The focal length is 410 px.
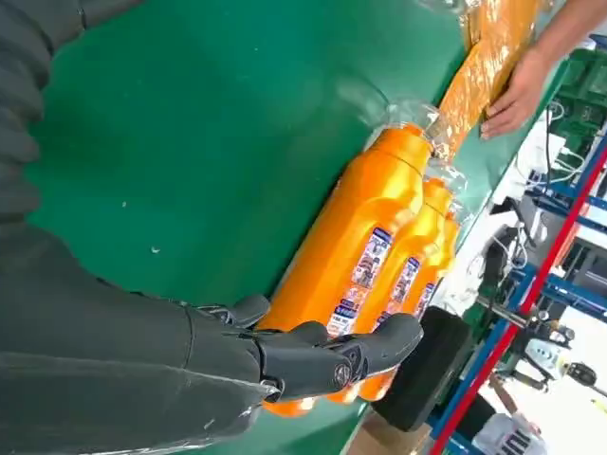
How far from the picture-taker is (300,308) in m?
0.33

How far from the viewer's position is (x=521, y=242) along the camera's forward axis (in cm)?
113.1

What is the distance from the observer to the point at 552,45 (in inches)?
22.96

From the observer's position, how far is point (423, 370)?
78.7 centimetres

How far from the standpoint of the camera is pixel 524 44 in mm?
585

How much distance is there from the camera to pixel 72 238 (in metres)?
0.20

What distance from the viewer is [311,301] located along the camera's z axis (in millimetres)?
329

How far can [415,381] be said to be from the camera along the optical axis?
784 mm
